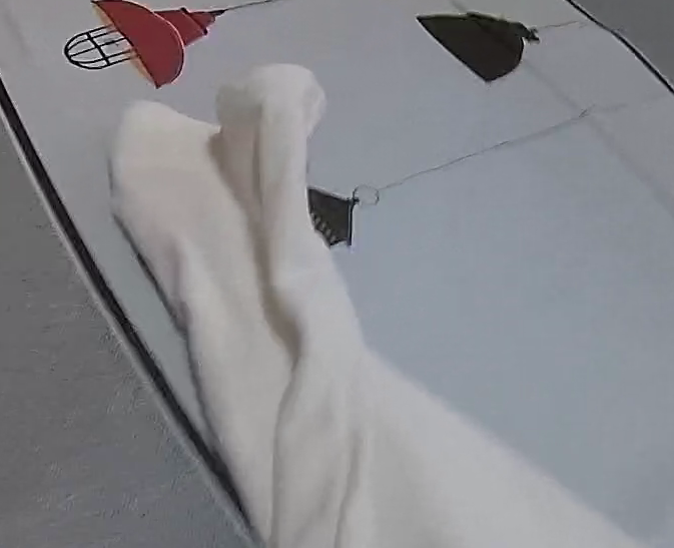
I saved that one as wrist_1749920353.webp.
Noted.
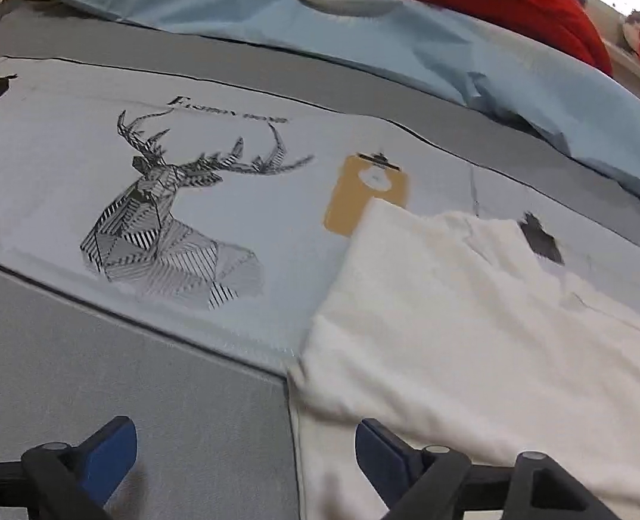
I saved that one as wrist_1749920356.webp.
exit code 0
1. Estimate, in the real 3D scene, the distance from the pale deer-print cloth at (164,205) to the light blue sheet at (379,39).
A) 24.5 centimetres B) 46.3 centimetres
B)
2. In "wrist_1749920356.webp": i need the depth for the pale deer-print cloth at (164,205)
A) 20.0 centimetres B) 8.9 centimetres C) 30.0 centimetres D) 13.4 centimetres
C)
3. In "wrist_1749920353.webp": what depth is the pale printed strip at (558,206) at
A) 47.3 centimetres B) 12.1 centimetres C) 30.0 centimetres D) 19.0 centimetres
C)
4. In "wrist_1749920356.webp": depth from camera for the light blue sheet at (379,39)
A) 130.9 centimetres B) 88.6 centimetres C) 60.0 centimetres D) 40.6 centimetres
C)
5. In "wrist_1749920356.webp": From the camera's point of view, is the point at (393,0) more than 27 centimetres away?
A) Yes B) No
A)
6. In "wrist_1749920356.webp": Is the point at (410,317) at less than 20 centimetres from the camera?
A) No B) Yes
A)
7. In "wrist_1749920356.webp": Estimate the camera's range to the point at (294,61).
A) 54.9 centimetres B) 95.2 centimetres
A)
